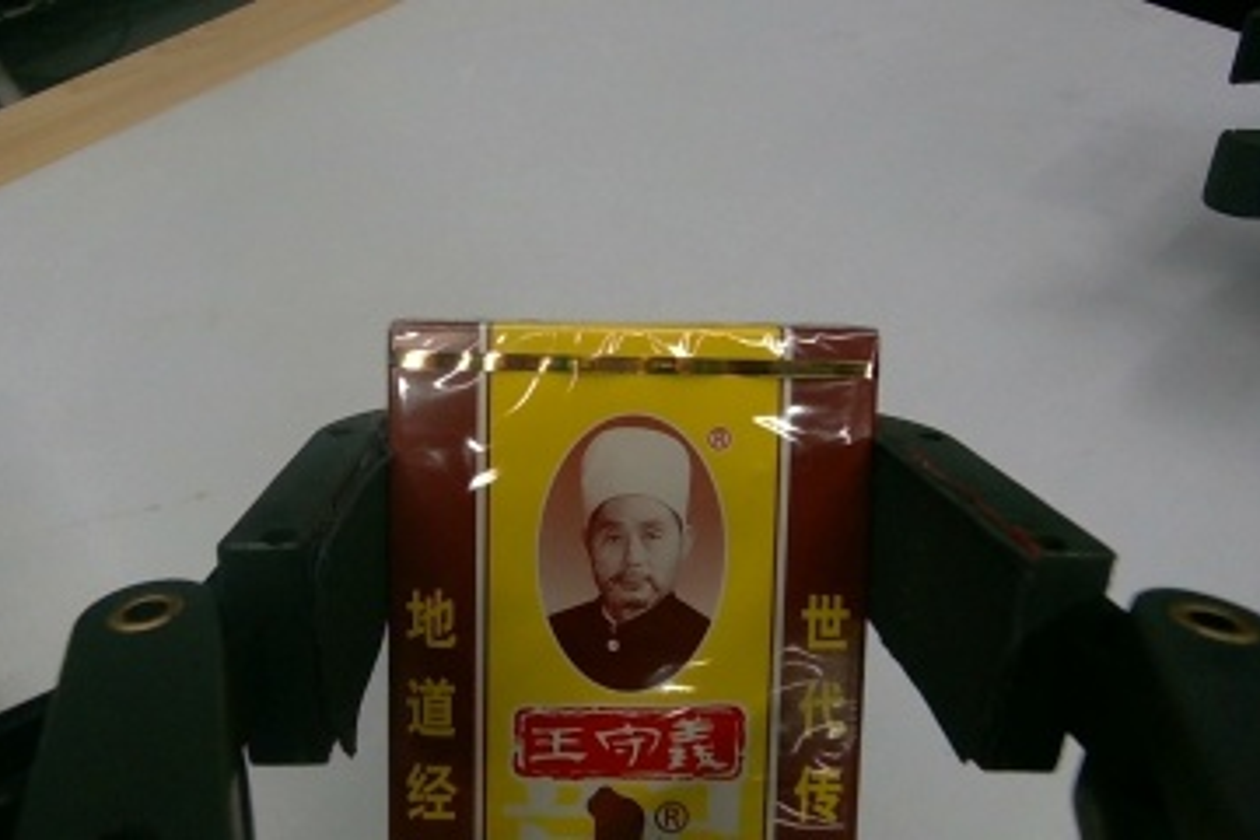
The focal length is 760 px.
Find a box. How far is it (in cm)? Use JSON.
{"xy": [628, 470], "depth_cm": 8.7}
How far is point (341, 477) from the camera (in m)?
0.079
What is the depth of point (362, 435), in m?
0.089
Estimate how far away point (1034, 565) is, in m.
0.065
